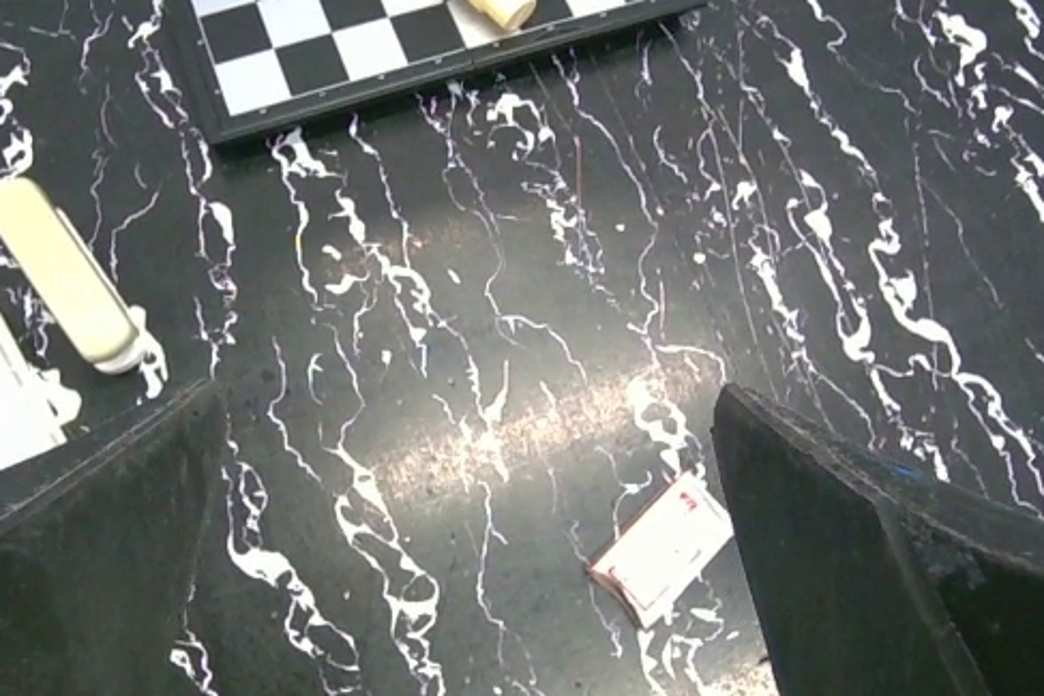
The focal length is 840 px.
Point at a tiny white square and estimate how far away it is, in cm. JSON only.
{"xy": [292, 16], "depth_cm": 49.8}
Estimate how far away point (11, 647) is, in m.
0.08
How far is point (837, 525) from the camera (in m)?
0.10
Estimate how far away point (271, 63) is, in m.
0.49
